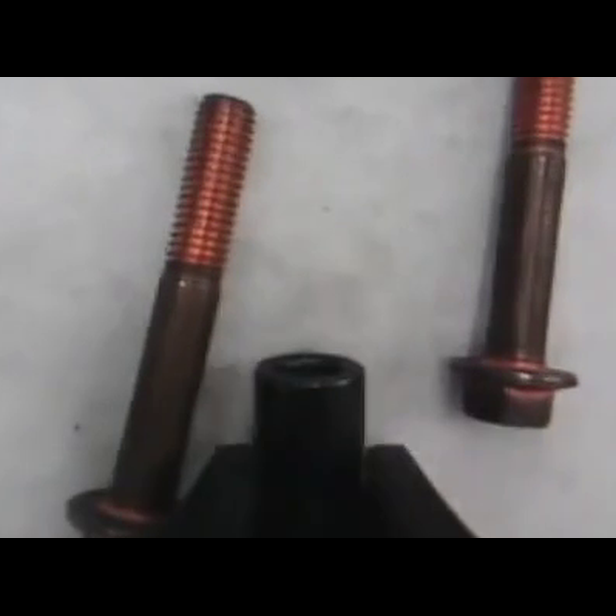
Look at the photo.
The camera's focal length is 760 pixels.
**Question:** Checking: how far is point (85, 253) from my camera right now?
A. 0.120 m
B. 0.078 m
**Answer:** A.

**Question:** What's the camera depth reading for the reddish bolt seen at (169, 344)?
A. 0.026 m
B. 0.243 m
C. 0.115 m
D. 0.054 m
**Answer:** C.

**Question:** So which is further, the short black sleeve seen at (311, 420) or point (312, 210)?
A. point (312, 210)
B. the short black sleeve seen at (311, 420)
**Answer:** A.

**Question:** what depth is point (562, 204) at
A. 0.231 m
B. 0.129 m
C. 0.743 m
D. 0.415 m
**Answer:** B.

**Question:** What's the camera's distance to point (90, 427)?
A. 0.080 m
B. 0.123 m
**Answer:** B.

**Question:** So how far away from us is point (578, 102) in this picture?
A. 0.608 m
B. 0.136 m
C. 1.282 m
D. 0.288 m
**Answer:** B.

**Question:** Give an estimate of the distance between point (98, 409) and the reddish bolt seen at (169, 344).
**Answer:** 0.019 m.

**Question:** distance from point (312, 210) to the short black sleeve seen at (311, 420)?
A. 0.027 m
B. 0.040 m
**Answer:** B.

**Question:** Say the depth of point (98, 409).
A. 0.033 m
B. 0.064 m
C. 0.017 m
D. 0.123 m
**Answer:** D.

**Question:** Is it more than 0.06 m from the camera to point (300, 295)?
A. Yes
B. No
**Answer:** A.

